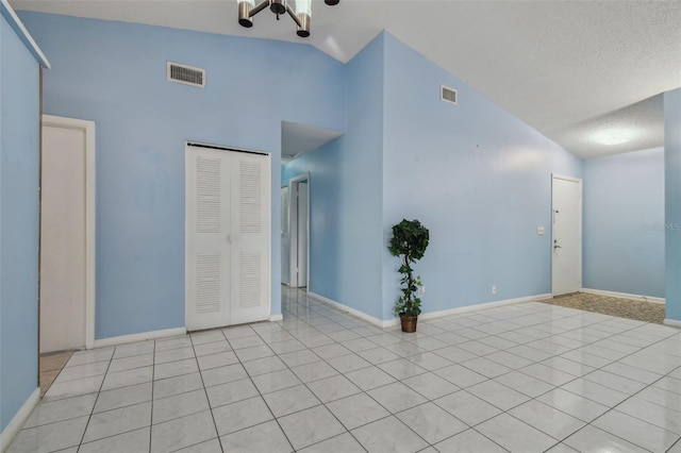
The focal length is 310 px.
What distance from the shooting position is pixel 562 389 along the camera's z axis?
7.91ft

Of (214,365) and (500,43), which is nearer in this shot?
(214,365)

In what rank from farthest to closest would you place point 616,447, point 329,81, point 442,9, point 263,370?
1. point 329,81
2. point 442,9
3. point 263,370
4. point 616,447

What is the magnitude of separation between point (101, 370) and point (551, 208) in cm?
695

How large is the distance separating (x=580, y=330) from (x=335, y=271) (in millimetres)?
3289

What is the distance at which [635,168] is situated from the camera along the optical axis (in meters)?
5.85

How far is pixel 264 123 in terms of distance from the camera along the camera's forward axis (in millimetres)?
4117

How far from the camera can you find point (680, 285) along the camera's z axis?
4016mm

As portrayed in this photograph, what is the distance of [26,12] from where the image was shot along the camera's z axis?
9.91ft

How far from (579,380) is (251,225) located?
12.1ft

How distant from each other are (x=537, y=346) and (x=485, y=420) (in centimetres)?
179

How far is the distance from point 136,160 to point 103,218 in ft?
2.29

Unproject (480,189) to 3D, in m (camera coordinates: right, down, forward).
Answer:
(2.16, -0.57, 4.84)

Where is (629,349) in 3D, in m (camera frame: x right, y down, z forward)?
(3.02, 1.29, 3.29)

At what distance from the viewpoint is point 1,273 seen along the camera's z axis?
176 centimetres

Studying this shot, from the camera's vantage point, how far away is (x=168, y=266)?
11.6 feet

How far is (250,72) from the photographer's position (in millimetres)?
4016

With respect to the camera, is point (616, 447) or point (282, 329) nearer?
point (616, 447)

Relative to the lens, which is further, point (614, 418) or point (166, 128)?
point (166, 128)

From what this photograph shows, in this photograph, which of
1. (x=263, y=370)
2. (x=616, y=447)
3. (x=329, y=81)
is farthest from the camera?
(x=329, y=81)

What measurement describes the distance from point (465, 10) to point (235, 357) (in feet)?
14.2

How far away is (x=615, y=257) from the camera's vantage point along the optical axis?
19.9ft

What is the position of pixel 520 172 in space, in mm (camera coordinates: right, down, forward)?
(3091, -921, 5379)
